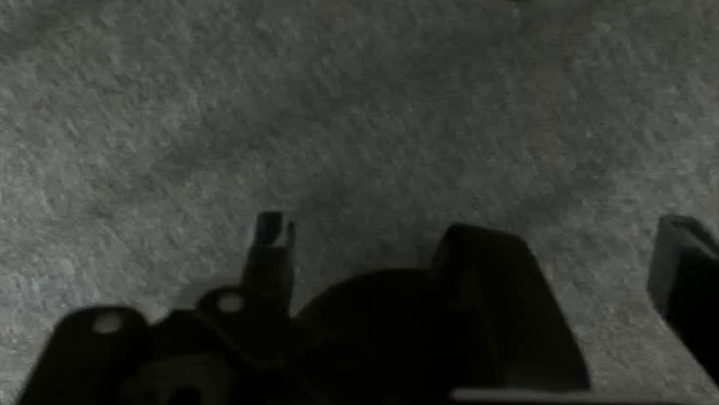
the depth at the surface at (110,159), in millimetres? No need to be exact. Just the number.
192
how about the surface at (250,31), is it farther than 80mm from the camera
Yes
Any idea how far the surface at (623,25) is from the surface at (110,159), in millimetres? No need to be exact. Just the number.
141
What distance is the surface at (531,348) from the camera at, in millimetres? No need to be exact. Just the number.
124
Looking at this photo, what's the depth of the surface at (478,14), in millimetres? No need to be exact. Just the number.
174
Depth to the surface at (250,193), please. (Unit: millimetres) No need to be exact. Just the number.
197
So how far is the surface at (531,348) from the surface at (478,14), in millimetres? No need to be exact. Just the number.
88
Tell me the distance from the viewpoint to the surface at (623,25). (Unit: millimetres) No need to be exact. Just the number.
175
